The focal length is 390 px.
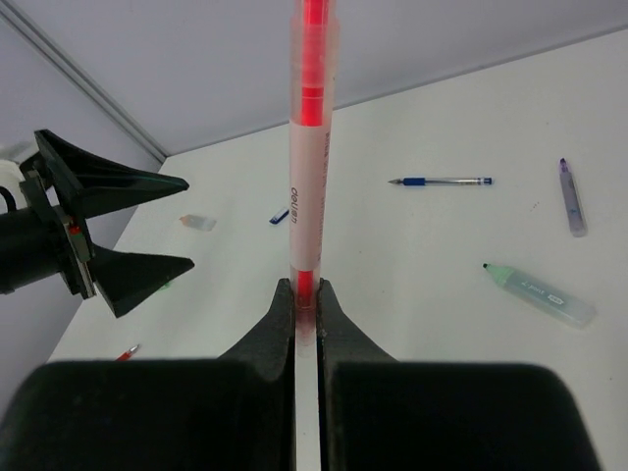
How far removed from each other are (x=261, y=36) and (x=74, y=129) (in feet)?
1.590

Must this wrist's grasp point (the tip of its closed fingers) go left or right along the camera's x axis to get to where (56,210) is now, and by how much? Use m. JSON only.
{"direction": "left", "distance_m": 0.184}

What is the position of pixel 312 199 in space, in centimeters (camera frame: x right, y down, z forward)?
(0.0, -1.0, 10.2)

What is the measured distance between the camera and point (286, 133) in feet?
2.507

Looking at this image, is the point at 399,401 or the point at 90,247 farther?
the point at 90,247

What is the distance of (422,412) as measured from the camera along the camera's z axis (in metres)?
0.032

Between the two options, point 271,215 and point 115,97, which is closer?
point 271,215

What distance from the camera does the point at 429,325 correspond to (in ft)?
1.321

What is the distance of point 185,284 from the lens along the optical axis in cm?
64.4

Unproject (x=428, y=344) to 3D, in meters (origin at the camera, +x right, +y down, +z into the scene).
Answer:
(0.119, 0.111, 0.392)

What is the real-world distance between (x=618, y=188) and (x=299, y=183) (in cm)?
43.1

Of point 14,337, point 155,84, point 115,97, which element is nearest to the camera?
point 14,337

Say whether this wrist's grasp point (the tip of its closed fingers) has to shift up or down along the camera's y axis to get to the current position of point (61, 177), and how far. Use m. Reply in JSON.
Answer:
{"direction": "up", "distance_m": 0.062}

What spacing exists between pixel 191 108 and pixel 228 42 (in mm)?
208

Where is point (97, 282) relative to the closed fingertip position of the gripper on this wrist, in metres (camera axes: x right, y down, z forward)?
(-0.187, 0.019, 0.186)

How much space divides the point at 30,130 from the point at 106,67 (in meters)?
0.201

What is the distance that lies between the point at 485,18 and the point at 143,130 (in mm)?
791

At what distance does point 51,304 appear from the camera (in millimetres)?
780

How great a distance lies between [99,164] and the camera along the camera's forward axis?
11.67 inches

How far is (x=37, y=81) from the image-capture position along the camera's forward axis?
2.582 ft

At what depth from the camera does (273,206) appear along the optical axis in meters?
0.651

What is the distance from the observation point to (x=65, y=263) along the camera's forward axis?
11.10 inches

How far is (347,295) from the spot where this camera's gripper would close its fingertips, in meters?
0.333

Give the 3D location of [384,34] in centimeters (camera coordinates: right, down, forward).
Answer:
(11.7, -32.8, 62.0)

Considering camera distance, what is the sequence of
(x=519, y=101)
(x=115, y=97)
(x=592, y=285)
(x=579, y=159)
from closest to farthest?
(x=592, y=285) → (x=579, y=159) → (x=519, y=101) → (x=115, y=97)

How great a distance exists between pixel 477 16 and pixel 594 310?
1.490ft

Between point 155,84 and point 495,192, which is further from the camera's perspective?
point 155,84
